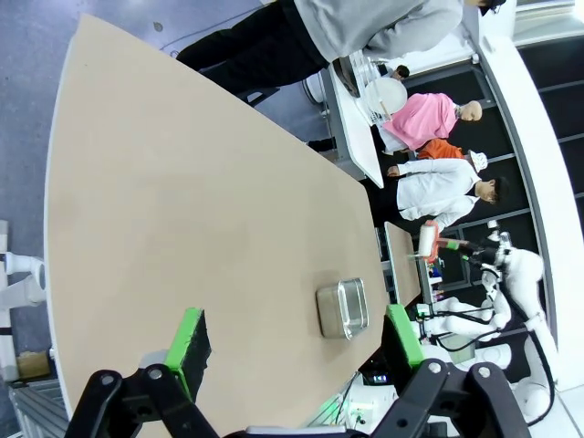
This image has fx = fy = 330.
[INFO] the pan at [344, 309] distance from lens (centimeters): 66.4
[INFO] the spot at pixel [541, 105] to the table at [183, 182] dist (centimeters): 484.3
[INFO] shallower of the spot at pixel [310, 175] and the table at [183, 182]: table at [183, 182]
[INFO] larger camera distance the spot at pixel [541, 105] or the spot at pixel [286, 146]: spot at pixel [541, 105]
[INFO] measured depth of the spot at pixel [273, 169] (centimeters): 64.0
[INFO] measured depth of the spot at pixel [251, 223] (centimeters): 52.8
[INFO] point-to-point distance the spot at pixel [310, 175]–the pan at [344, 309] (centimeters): 33.6
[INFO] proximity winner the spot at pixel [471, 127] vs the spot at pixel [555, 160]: spot at pixel [555, 160]
